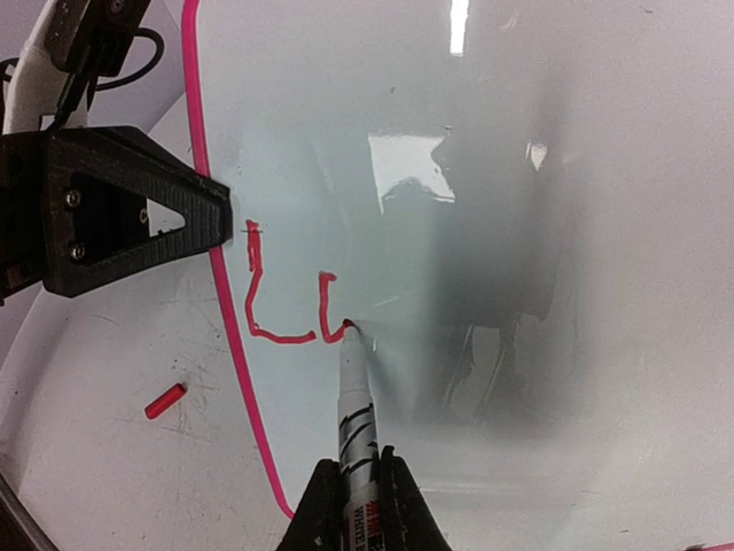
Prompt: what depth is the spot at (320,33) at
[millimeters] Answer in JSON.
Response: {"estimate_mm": 101}

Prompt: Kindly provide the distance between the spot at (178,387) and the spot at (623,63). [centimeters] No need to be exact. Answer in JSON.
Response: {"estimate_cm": 35}

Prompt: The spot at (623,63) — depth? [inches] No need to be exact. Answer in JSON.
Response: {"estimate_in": 3}

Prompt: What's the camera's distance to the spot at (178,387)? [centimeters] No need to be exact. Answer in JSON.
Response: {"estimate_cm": 30}

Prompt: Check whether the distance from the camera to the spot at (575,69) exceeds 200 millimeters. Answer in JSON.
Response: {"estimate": false}

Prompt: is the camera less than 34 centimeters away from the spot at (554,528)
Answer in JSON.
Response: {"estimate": true}

